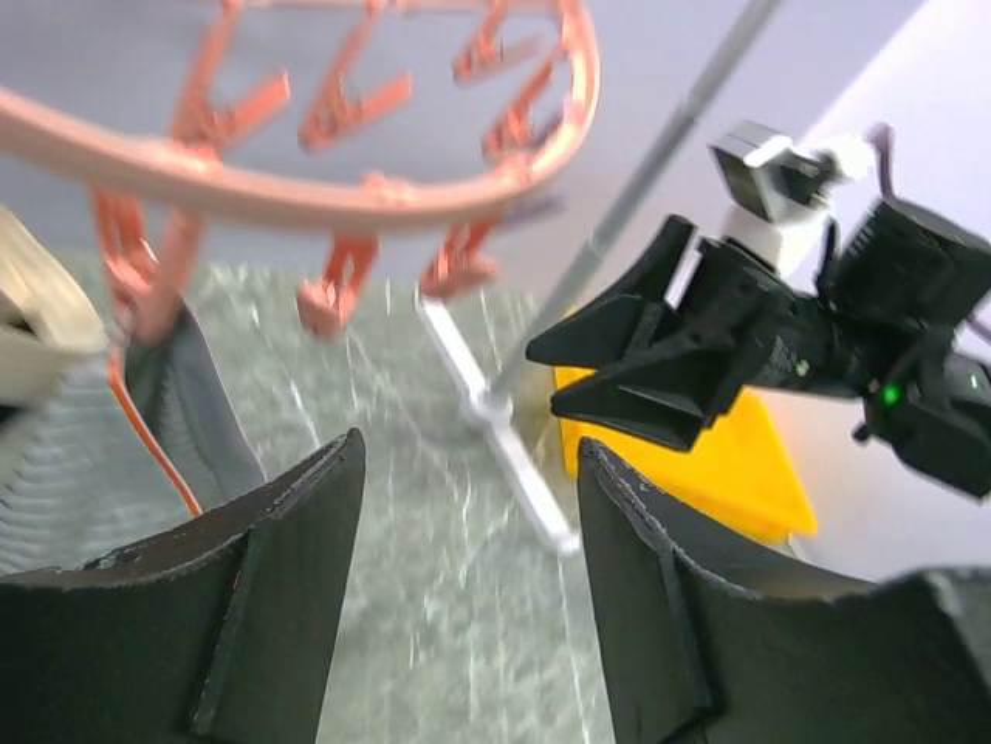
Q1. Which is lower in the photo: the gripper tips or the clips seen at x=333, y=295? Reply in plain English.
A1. The gripper tips are lower in the photo.

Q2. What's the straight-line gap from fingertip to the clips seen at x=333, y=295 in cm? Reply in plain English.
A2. Approximately 10.1 cm.

